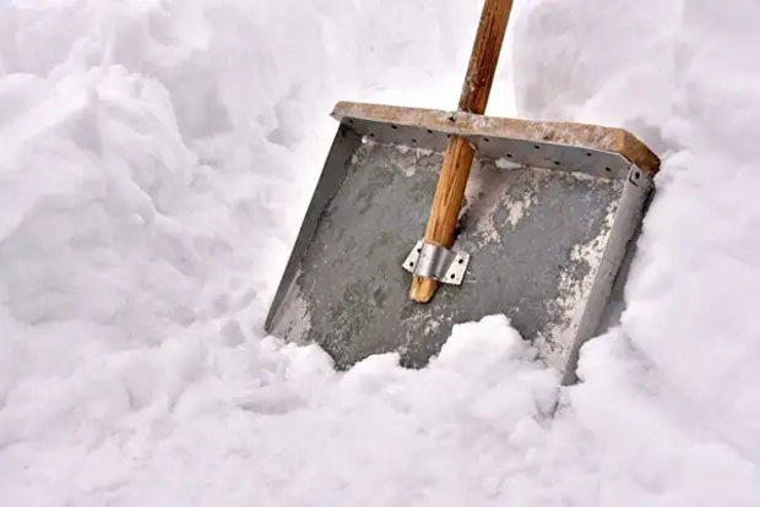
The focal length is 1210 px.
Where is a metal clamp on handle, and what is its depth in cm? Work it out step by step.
Location: (437, 263)
Endpoints: (407, 256), (466, 268)
Span in pixels = √((466 - 407)² + (268 - 256)²) = 60 px
Actual span ≈ 7.9 cm
Depth = focal length · actual span / span in pixels = 1210 · 7.9 / 60 = 159.3 cm
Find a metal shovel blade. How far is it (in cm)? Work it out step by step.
Location: (504, 235)
Endpoints: (287, 268), (647, 195)
Span in pixels = √((647 - 287)² + (268 - 195)²) = 367 px
Actual span ≈ 48.7 cm
Depth = focal length · actual span / span in pixels = 1210 · 48.7 / 367 = 160.6 cm
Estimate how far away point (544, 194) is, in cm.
157.1
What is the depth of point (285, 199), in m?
1.939
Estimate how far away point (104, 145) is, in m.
1.736
